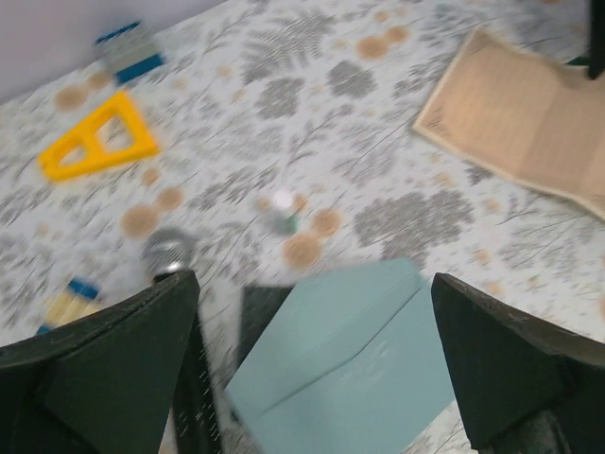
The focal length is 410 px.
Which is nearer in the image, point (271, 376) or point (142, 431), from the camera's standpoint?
point (142, 431)

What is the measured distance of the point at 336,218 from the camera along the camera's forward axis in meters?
0.441

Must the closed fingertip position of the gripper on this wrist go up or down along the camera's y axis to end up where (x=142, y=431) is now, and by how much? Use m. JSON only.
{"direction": "down", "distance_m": 0.033}

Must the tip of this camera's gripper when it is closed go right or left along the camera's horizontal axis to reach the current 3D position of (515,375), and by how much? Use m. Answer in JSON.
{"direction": "right", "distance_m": 0.042}

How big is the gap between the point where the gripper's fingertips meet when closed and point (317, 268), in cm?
27.4

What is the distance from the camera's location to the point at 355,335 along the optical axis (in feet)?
1.226

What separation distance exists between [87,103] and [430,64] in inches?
17.08

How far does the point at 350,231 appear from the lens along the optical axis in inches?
17.13

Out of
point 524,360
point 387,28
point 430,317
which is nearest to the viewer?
point 524,360

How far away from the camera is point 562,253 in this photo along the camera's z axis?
414 millimetres

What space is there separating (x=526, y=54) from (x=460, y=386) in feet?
1.751

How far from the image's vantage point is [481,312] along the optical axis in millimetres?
102

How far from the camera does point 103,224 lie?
45.2 centimetres

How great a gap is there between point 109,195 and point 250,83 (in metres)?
0.216

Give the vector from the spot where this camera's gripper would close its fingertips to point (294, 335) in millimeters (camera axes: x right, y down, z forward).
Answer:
(-10, 78, 219)

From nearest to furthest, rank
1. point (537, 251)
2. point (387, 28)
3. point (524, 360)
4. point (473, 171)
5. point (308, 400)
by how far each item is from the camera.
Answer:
point (524, 360), point (308, 400), point (537, 251), point (473, 171), point (387, 28)

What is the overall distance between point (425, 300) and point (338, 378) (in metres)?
0.117

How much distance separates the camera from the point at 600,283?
0.400 metres

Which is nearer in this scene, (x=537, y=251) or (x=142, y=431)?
(x=142, y=431)

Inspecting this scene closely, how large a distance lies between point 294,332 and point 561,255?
0.949ft

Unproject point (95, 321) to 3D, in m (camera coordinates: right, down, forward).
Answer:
(-0.049, 0.022, 0.096)

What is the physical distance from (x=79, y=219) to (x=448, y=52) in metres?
0.490

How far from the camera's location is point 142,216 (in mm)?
454

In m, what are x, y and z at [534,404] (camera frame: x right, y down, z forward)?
(0.045, 0.035, 0.077)

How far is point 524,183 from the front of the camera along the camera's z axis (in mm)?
445

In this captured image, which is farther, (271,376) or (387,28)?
(387,28)

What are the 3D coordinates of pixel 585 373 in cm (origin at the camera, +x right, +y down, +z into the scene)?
(4.5, 2.3, 6.2)
